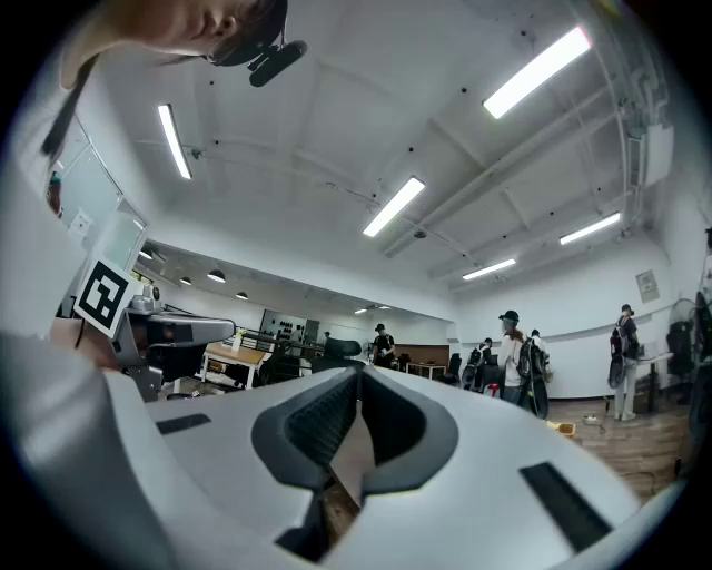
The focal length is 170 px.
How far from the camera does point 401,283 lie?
4318 millimetres

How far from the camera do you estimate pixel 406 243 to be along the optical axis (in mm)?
3729

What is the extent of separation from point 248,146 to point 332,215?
2.10 metres

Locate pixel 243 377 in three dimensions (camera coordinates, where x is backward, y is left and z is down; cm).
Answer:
(-193.4, 165.5, 130.9)

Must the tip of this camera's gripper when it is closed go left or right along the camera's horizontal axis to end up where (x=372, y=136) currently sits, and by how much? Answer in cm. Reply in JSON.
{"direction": "right", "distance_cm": 18.0}

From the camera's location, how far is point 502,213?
2404 millimetres

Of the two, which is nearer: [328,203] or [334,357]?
[334,357]

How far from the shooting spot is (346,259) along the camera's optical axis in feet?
12.52

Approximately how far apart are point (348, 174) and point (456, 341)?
17.462 feet

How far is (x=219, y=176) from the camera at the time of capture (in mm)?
2597

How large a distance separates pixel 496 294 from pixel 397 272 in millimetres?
2898

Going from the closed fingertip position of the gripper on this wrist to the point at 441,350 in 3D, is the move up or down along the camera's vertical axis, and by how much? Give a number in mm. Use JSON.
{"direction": "down", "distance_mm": 2130}

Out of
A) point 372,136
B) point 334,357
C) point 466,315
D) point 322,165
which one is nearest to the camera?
point 334,357

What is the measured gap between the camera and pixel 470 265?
3.71 metres

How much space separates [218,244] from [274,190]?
158.4cm

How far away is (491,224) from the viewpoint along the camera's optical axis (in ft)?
8.89

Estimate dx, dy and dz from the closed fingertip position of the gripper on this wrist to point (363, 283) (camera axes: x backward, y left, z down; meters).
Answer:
(-3.727, -0.089, -0.109)

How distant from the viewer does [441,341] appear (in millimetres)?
5267

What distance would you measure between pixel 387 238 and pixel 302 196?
2141 mm

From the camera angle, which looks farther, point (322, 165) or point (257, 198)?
point (257, 198)

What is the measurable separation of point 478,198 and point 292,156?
3075mm

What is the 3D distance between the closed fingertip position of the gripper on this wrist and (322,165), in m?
3.16

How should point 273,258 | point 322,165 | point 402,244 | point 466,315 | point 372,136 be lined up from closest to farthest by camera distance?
point 372,136 < point 322,165 < point 273,258 < point 402,244 < point 466,315

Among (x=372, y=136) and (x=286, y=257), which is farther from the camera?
(x=286, y=257)

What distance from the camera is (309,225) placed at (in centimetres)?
366.0

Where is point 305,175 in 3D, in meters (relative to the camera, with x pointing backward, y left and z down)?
(-1.881, 0.697, -1.420)

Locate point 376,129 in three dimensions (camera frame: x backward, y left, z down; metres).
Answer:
(-1.789, -0.229, -2.115)
